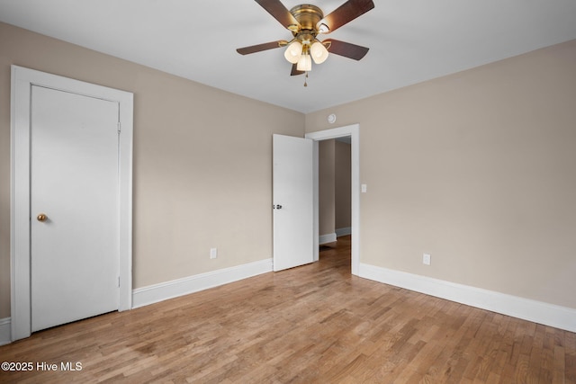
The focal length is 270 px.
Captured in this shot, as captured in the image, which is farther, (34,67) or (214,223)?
(214,223)

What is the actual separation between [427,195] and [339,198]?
3860 millimetres

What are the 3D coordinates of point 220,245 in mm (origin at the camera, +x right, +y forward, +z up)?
(-868, 3449, -687)

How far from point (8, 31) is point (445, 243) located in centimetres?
453

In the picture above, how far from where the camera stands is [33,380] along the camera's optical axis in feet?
5.58

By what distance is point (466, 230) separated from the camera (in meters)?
2.88

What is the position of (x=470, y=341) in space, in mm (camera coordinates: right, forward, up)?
(1482, 2168, -1215)

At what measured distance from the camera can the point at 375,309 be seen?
2.73m

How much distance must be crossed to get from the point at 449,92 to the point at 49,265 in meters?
4.33

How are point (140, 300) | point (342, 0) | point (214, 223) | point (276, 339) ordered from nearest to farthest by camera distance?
point (342, 0)
point (276, 339)
point (140, 300)
point (214, 223)

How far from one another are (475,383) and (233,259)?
2.71 meters

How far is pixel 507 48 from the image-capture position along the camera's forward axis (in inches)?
96.8

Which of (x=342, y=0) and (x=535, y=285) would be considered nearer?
(x=342, y=0)

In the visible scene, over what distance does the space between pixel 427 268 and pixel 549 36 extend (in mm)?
2476

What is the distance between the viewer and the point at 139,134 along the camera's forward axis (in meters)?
2.80

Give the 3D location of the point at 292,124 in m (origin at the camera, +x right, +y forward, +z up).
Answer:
(0.08, 4.35, 1.10)

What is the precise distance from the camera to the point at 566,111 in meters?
2.36

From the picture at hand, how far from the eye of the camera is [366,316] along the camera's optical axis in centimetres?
259

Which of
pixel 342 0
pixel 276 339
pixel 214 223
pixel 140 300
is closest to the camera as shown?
pixel 342 0

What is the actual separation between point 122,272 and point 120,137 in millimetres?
1359

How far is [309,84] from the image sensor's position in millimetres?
3311

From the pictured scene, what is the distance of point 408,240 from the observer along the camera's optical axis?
332 cm

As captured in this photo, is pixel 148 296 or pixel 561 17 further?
pixel 148 296
